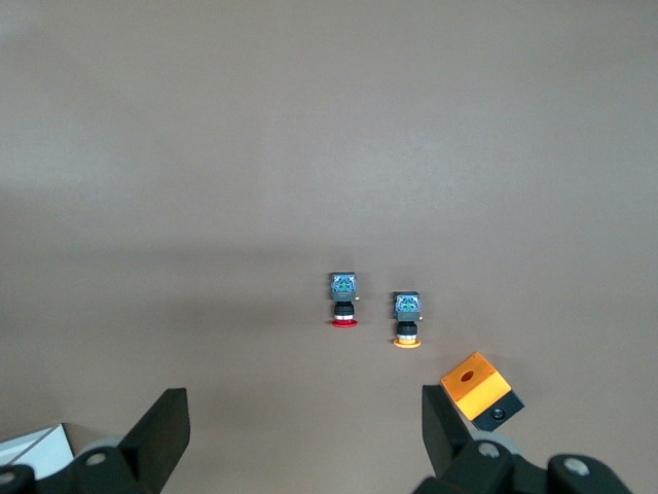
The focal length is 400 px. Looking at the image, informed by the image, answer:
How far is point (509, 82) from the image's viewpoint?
1.826 ft

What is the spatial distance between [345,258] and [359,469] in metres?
0.34

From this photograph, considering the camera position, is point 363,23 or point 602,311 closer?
point 363,23

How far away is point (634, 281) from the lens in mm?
585

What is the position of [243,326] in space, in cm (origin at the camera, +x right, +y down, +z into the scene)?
(-13.2, 11.7, 59.6)

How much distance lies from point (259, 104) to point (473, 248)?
371 mm

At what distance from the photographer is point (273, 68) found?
55.5 centimetres

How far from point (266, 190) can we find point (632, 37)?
55.4cm

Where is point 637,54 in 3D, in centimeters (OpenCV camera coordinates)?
(42.8, -27.2, 55.2)

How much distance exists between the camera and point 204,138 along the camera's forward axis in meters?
0.57

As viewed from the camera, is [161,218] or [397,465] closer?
[161,218]

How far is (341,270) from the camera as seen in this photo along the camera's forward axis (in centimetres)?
58.6

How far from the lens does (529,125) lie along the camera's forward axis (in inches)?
22.15

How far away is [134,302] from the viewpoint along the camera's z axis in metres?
0.59

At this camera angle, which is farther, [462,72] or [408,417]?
[408,417]

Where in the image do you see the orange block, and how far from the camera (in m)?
[476,385], 0.530 m

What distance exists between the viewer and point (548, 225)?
577 mm

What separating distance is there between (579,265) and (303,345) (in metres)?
0.43
